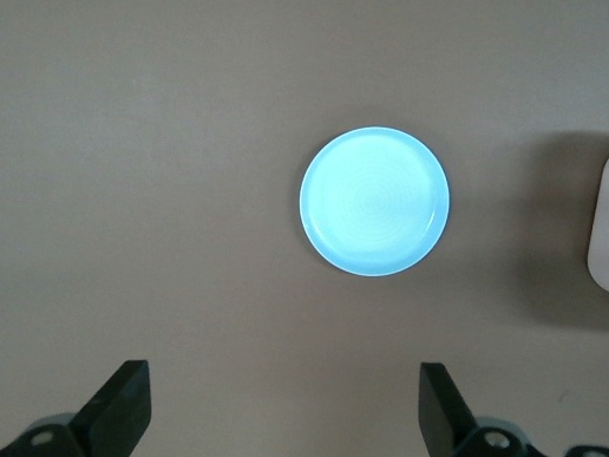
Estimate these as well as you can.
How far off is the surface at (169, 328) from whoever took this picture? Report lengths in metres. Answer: Depth: 0.612 m.
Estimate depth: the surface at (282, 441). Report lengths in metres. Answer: Maybe 0.632 m.
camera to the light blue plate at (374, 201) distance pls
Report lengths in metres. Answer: Its depth is about 0.582 m.
